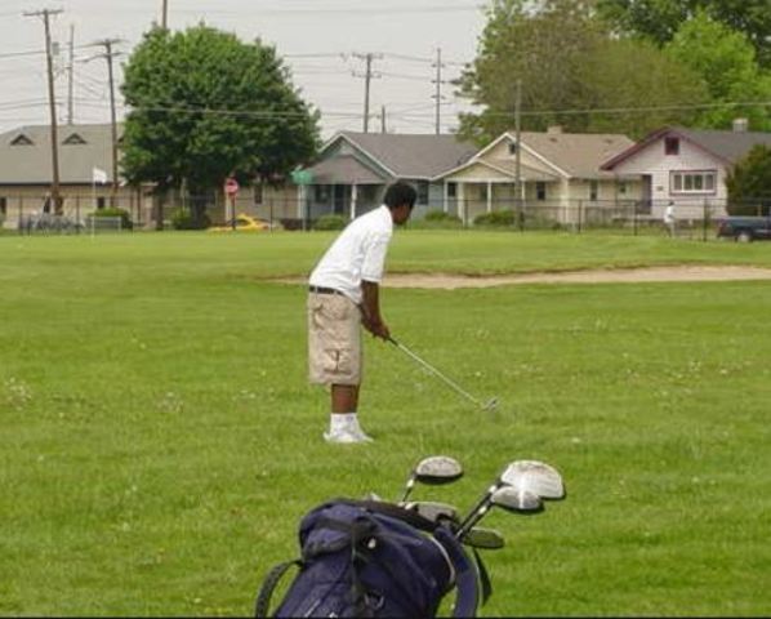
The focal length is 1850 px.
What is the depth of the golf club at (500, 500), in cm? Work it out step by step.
Opposite edges: (456, 534), (544, 503)
Actual size ≈ 26.7 cm
Size in the image = sqrt((544 - 456)^2 + (534 - 503)^2) = 93 px
Depth = focal length * actual size / size in the image = 1850 * 26.7 / 93 = 531.1 cm
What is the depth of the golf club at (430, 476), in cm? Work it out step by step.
Opposite edges: (400, 499), (463, 472)
Actual size ≈ 21.3 cm
Size in the image = sqrt((463 - 400)^2 + (499 - 472)^2) = 69 px
Depth = focal length * actual size / size in the image = 1850 * 21.3 / 69 = 571.1 cm
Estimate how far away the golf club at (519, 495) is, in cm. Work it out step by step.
Opposite edges: (460, 523), (565, 495)
Actual size ≈ 31.3 cm
Size in the image = sqrt((565 - 460)^2 + (523 - 495)^2) = 109 px
Depth = focal length * actual size / size in the image = 1850 * 31.3 / 109 = 531.2 cm
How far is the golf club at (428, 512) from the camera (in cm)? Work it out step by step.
Opposite edges: (405, 508), (456, 508)
Actual size ≈ 15.1 cm
Size in the image = 456 - 405 = 51 px
Depth = focal length * actual size / size in the image = 1850 * 15.1 / 51 = 547.7 cm
